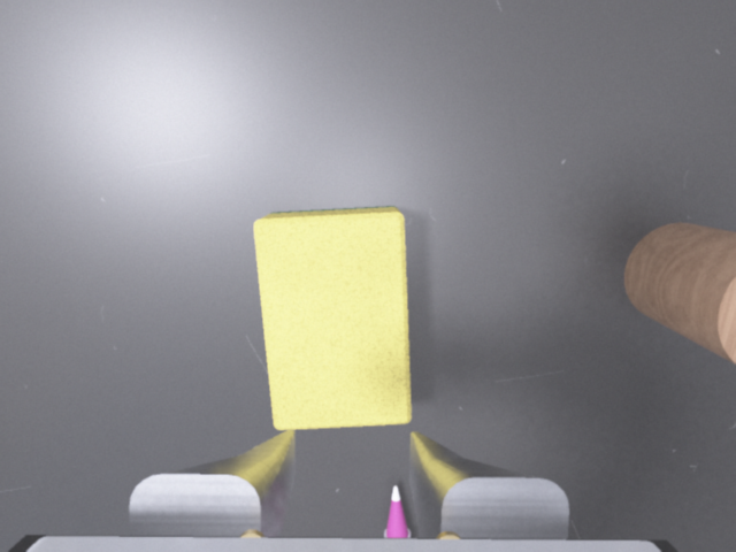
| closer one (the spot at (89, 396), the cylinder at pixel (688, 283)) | The cylinder at pixel (688, 283) |
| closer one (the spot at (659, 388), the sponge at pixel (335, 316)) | The sponge at pixel (335, 316) |
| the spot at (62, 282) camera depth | 0.257 m |
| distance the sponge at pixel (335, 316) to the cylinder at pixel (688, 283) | 0.148 m |
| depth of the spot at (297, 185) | 0.247 m |
